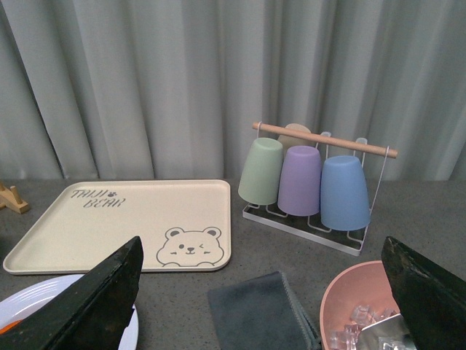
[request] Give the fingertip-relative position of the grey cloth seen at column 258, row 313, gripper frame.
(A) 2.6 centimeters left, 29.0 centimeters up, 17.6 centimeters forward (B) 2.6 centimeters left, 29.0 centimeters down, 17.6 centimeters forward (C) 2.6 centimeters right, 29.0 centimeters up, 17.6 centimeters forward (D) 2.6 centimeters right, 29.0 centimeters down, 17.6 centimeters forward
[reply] (D) 2.6 centimeters right, 29.0 centimeters down, 17.6 centimeters forward
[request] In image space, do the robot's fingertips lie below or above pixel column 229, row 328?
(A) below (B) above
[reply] (B) above
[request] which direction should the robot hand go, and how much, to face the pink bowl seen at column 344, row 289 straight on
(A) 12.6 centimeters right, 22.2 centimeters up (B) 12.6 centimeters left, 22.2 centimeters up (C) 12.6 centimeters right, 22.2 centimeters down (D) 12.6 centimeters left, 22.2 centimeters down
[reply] (C) 12.6 centimeters right, 22.2 centimeters down
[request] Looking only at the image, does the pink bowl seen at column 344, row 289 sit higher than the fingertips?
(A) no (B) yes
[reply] (A) no
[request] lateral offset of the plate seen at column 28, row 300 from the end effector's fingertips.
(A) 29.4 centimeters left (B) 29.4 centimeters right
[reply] (A) 29.4 centimeters left
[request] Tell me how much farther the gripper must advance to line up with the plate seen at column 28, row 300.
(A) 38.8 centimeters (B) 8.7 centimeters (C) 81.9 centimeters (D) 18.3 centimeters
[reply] (D) 18.3 centimeters
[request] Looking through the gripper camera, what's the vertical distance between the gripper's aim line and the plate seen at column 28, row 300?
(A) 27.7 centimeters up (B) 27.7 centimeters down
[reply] (B) 27.7 centimeters down
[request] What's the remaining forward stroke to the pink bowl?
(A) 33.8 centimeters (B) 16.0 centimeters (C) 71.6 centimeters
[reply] (B) 16.0 centimeters
